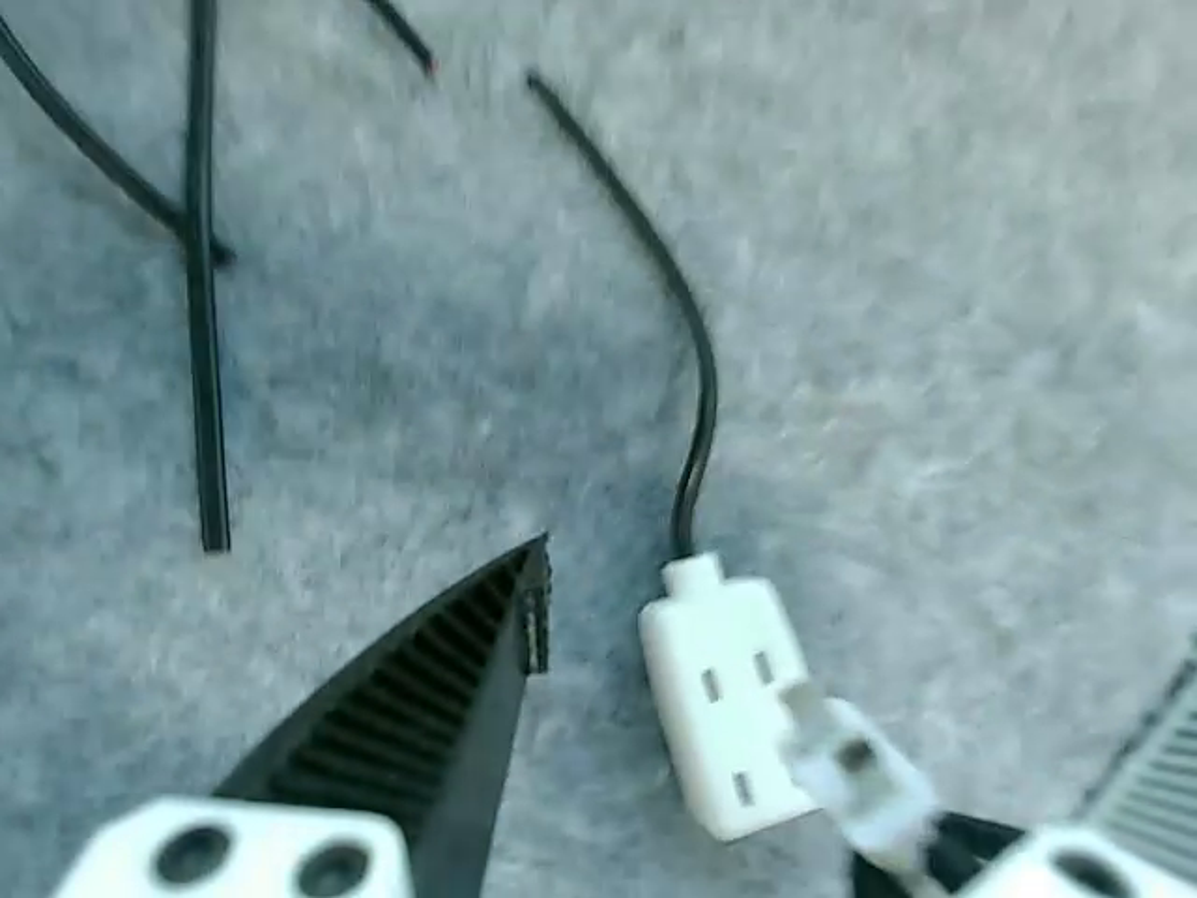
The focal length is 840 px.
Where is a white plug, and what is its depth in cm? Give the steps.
Position in the image: (721, 646)
Edges: (694, 556), (770, 824)
Span in pixels = sqrt((770 - 694)^2 + (824 - 556)^2) = 279 px
True span: about 5.6 cm
Depth = focal length * true span / span in pixels = 840 * 5.6 / 279 = 16.9 cm
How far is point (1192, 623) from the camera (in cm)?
17.6
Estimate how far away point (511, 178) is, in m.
0.262
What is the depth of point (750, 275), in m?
0.231
